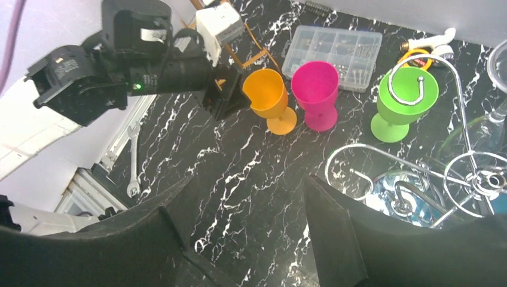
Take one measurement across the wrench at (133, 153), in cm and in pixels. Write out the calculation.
True size ≈ 21.4 cm
Edge pixels: (133, 124), (133, 195)
Apparent size = 195 - 124 = 71 px
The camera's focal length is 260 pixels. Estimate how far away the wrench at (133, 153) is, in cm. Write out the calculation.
Distance from the camera = focal length * true size / apparent size = 260 * 21.4 / 71 = 78.4 cm
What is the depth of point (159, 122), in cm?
75.8
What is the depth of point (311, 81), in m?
0.505
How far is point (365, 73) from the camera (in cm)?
56.6
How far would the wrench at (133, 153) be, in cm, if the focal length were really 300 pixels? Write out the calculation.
Distance from the camera = focal length * true size / apparent size = 300 * 21.4 / 71 = 90.4 cm
